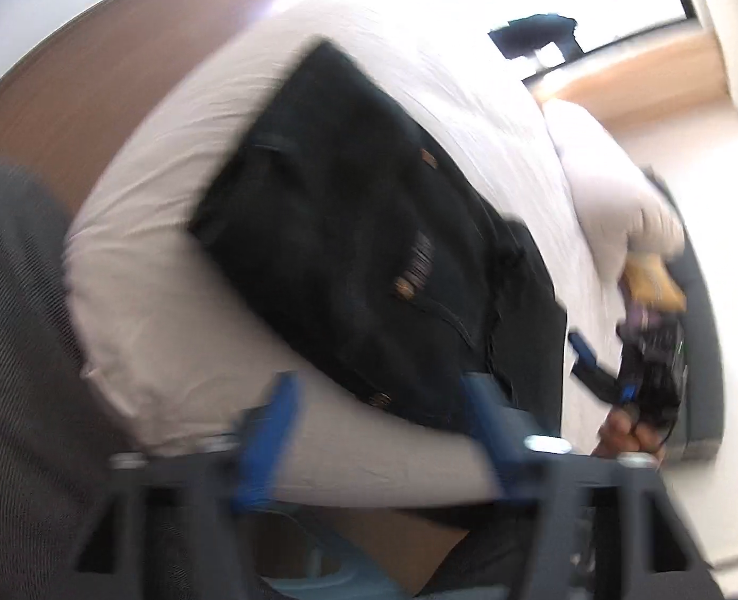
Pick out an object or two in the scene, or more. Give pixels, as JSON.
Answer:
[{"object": "white-sheeted bed", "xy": [142, 271]}, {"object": "pillow", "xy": [604, 186]}]

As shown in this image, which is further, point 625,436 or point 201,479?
point 625,436

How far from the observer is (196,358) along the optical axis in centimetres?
13.3

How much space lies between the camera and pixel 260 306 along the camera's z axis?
0.155 meters

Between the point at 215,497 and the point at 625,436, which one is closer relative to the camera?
the point at 215,497

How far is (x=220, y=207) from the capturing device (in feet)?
0.446

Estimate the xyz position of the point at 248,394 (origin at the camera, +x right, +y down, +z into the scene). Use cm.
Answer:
(-5.9, 4.6, 14.7)

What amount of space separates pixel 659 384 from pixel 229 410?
30.7 cm

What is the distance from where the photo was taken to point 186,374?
12.8 centimetres

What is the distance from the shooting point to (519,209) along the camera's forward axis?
0.531 m

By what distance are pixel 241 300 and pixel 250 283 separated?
0.037 ft

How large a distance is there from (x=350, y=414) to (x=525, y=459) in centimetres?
13.1

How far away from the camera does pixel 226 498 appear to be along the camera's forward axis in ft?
0.192

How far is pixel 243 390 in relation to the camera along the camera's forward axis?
0.478 feet

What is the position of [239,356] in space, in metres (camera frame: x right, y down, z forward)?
(-0.063, 0.027, 0.148)

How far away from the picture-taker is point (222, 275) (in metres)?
0.147
